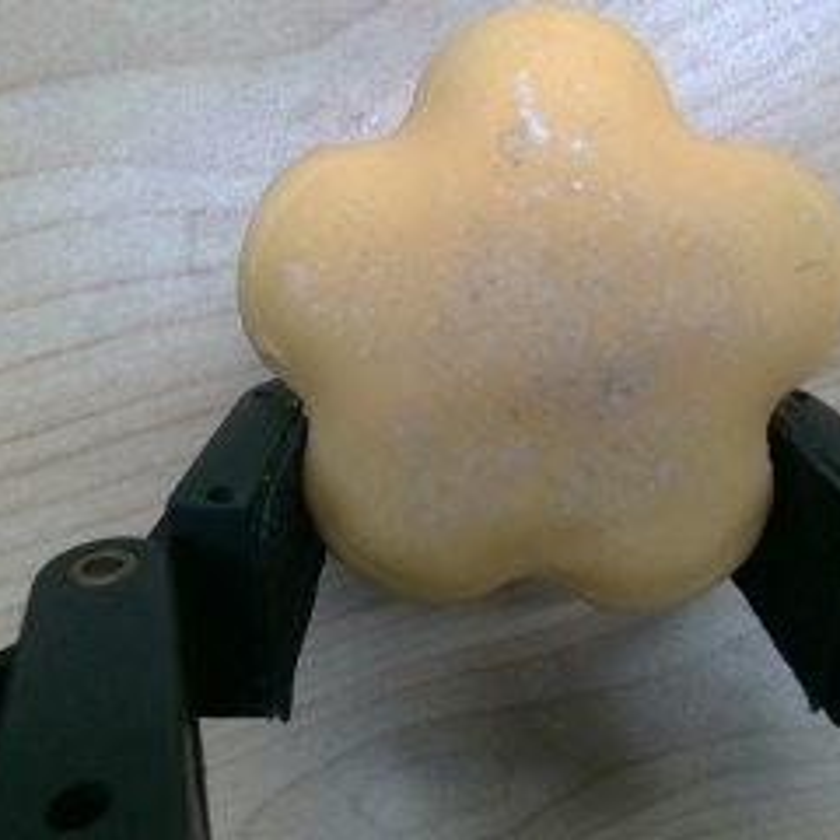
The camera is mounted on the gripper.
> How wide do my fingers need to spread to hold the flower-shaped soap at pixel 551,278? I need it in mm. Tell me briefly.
I'd estimate 59 mm.
